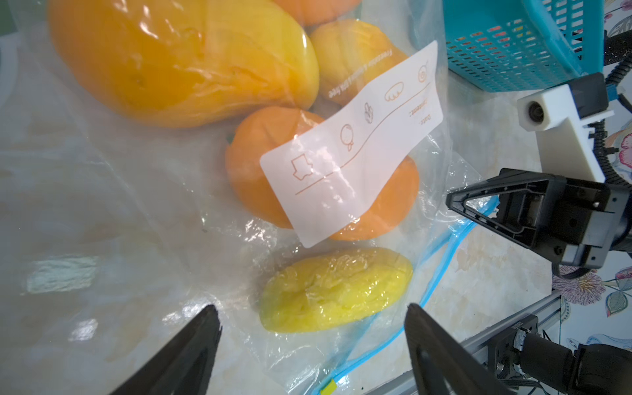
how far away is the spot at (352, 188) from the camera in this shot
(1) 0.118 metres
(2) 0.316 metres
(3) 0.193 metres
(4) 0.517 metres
1
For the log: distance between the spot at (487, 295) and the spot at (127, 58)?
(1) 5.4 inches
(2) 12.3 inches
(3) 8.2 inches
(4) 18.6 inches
4
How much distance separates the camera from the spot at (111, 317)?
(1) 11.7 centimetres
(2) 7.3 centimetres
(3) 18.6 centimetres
1
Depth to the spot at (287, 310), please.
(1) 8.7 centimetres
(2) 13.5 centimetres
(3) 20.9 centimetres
2
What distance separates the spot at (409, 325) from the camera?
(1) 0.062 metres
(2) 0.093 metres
2
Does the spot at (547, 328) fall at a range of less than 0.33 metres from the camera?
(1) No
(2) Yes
1
